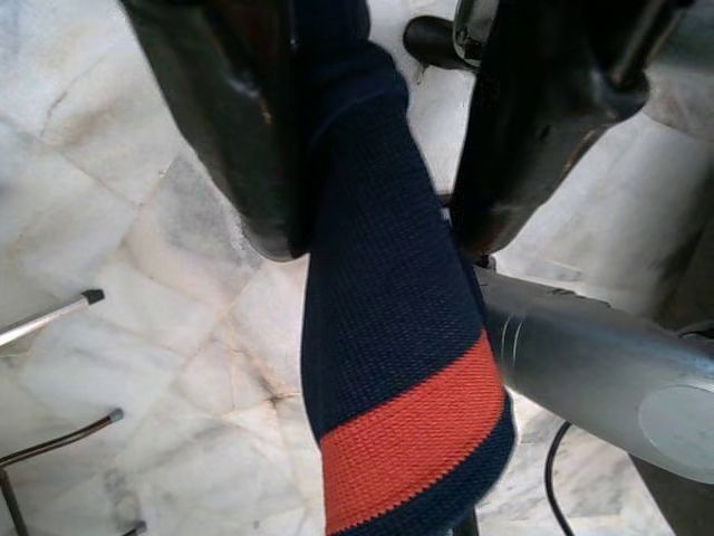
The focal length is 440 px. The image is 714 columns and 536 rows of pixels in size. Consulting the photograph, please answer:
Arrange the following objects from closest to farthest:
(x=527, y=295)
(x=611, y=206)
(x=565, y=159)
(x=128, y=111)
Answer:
1. (x=565, y=159)
2. (x=527, y=295)
3. (x=128, y=111)
4. (x=611, y=206)

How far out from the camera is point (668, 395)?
24.5 centimetres

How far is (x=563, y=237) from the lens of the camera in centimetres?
89.7

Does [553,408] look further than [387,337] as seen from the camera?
Yes

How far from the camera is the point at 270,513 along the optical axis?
3.921 ft

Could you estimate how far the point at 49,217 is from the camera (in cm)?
80.8

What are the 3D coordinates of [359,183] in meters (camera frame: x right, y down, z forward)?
(0.001, -0.016, 0.076)

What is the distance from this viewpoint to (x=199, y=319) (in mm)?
920

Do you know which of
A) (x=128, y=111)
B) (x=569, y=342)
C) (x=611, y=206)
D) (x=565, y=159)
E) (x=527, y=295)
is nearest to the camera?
(x=565, y=159)

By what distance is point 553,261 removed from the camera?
0.917 metres

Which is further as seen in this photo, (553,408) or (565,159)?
(553,408)

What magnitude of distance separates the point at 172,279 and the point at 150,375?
0.797ft

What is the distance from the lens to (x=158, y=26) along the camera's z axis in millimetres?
73

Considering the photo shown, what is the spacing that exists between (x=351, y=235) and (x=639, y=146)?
3.201 feet

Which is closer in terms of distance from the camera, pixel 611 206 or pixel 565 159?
pixel 565 159

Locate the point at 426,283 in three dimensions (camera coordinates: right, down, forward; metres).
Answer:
(0.012, 0.001, 0.074)

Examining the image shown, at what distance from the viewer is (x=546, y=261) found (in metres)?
0.914

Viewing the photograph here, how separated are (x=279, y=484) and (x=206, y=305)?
546mm

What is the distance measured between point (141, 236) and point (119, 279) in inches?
4.16

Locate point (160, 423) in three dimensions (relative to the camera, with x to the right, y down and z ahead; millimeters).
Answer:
(-452, 339, 1022)

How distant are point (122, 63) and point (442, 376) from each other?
84.2cm

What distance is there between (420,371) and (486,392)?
0.013 m

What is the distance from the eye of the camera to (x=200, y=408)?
101.5 cm
